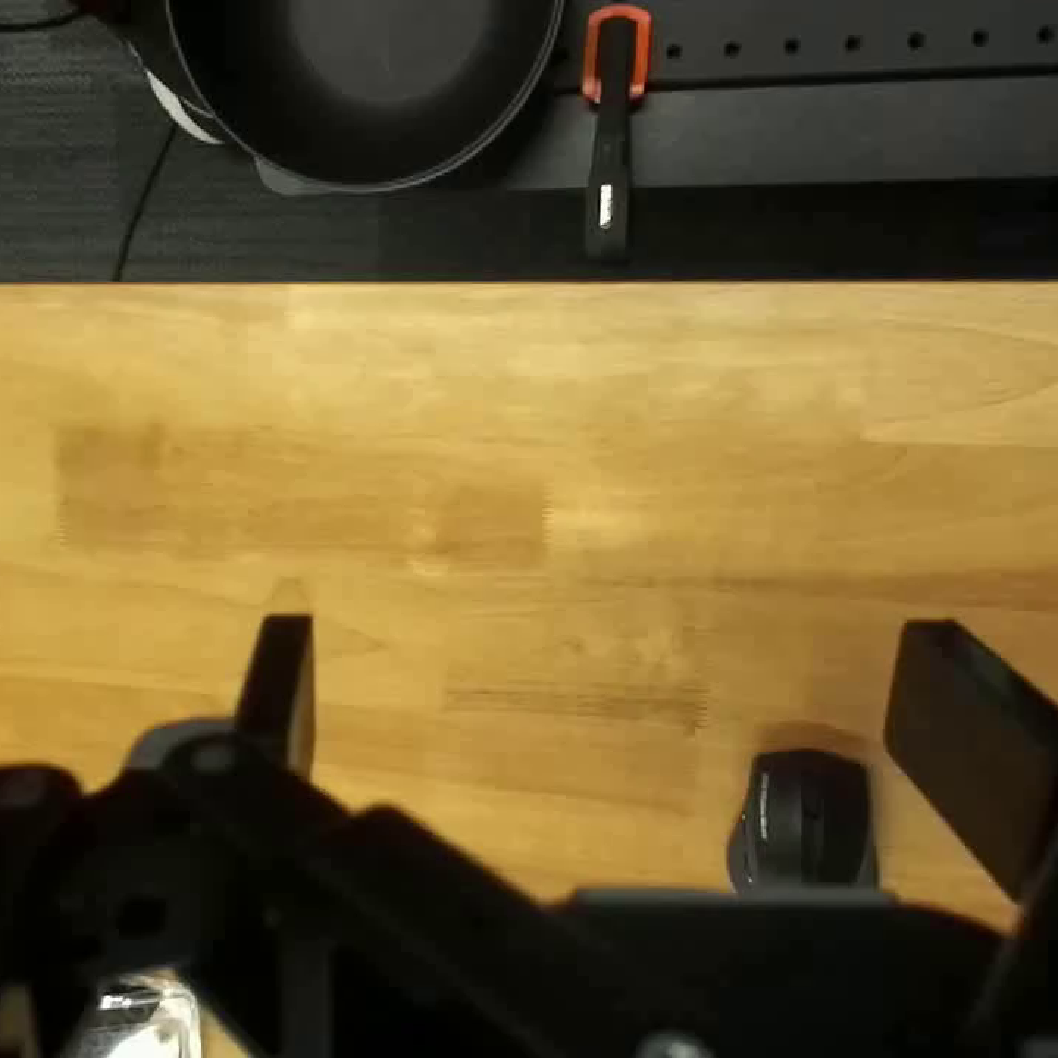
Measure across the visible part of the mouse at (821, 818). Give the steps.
Actual size ~ 6.2 cm
Opposite edges: (737, 819), (872, 818)
Size in pixels = sqrt((872 - 737)**2 + (819 - 818)**2) = 135 px
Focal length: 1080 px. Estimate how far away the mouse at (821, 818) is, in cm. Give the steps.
Depth = focal length * actual size / size in pixels = 1080 * 6.2 / 135 = 49.6 cm
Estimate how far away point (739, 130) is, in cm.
49.1
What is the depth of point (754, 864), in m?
0.528
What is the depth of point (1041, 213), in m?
1.110
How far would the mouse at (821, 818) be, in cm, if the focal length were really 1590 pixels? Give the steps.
Depth = focal length * actual size / size in pixels = 1590 * 6.2 / 135 = 73.0 cm
